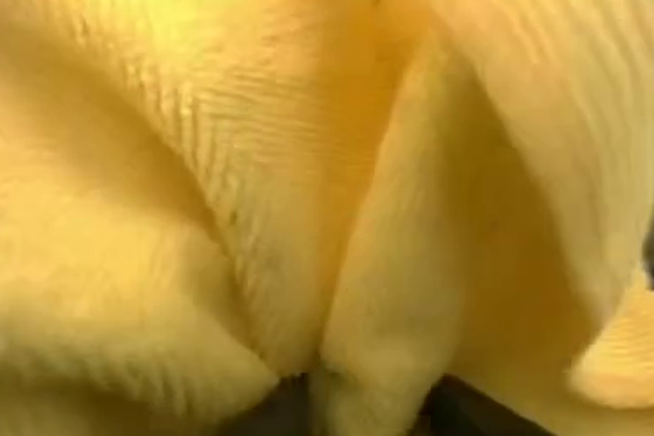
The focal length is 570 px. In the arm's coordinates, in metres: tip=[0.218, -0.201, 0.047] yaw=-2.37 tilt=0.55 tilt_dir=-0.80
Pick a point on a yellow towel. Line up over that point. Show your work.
Yellow towel: pixel (282, 188)
Spot straight below the gripper: (376, 395)
Error right in the picture ~ -0.017 m
Error up in the picture ~ 0.034 m
Picture right, in the arm's axes = (cos(yaw), sin(yaw)) = (cos(-2.37), sin(-2.37)) = (-0.717, -0.697)
Picture up, in the arm's axes = (-sin(yaw), cos(yaw)) = (0.697, -0.717)
Move = error right * picture right + error up * picture up = -0.017 * (-0.717, -0.697) + 0.034 * (0.697, -0.717) = (0.036, -0.013) m
Target = tip + move = (0.218, -0.201) + (0.036, -0.013) = (0.254, -0.214) m
Distance to move = sqrt(0.036**2 + (-0.013)**2) = 0.038 m
Already lined up (within 0.02 m)? 0.038 >= 0.02, so no
